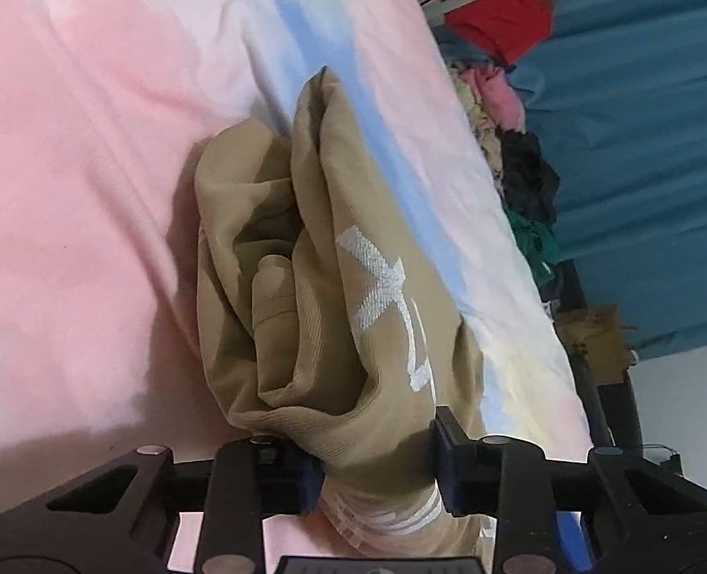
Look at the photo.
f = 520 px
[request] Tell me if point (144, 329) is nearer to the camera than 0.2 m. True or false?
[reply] true
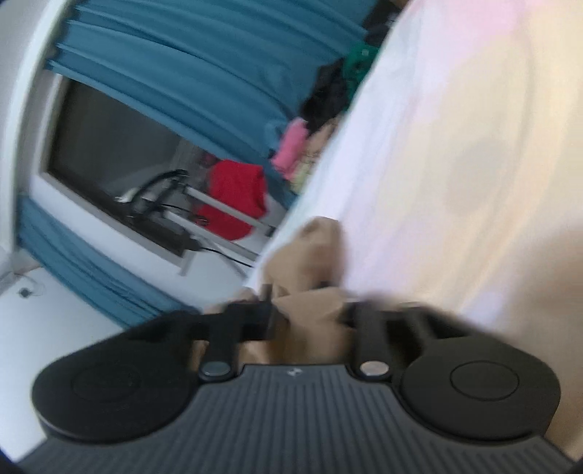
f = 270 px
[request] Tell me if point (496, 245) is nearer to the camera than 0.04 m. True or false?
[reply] false
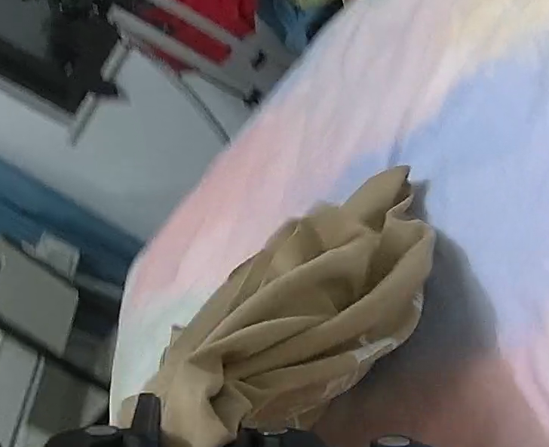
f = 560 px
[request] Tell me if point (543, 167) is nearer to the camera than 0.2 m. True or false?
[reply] false
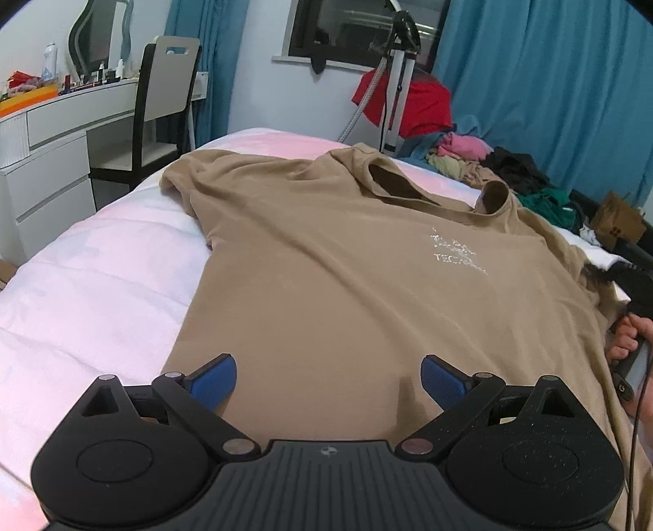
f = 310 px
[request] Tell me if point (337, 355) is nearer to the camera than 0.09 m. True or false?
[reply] false
